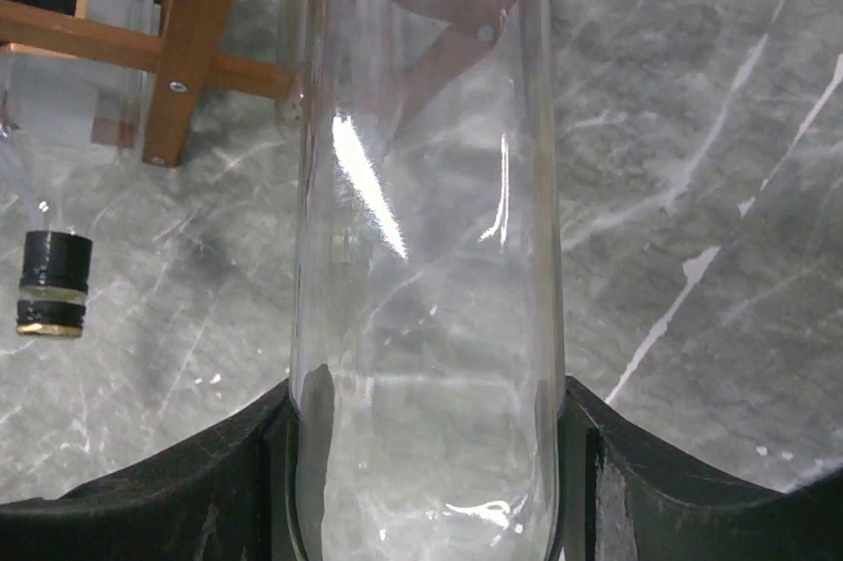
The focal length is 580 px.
longest dimension the black cap about 5 centimeters
